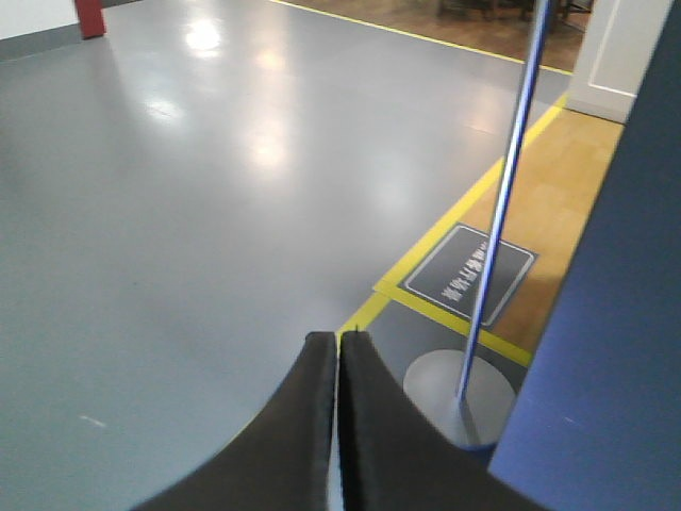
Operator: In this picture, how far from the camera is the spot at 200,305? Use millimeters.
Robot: 1527 millimeters.
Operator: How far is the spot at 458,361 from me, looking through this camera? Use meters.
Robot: 1.374 meters.
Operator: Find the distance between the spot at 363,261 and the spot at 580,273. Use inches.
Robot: 46.5 inches.
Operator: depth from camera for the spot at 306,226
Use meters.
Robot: 1.861 meters.
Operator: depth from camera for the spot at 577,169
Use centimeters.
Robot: 226.4 centimeters.
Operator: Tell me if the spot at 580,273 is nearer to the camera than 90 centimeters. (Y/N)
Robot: Y.
